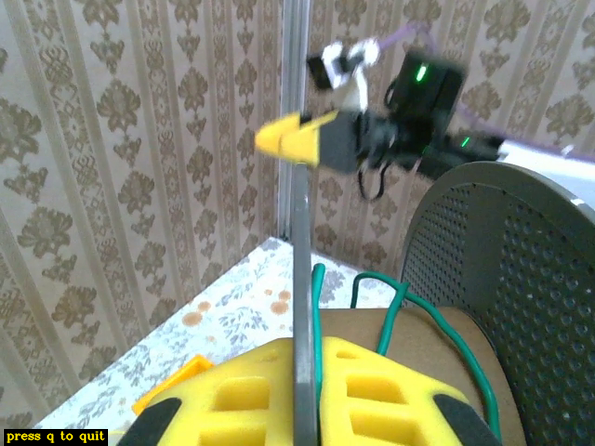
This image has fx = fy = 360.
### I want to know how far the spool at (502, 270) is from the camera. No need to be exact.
111mm

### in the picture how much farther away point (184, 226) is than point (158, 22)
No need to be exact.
185mm

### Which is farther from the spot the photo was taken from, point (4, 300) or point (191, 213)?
point (191, 213)

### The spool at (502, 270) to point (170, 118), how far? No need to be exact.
581mm

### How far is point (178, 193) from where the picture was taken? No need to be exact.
659mm

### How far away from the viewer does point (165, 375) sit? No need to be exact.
628mm

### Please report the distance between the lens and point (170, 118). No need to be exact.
588mm

